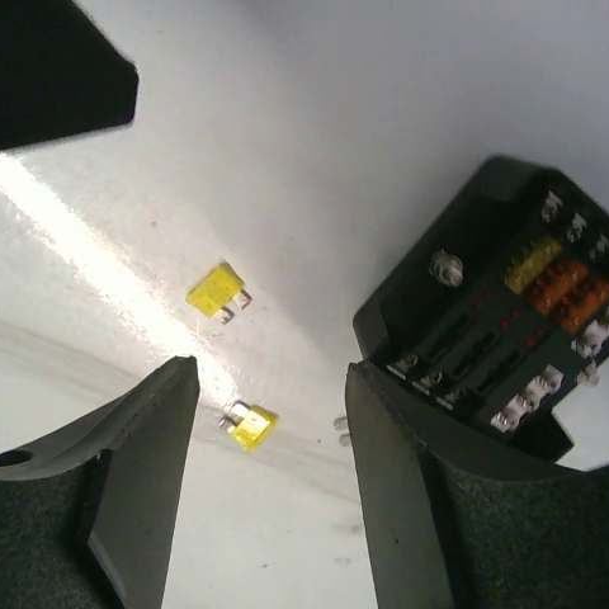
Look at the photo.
How far off is the yellow fuse at <249, 424> from whoever took this picture?
A) 21.5 centimetres
B) 32.5 centimetres
C) 49.2 centimetres
D) 14.2 centimetres
A)
Ignore everything else; how wide is the yellow fuse at <249, 424>?
2.0 centimetres
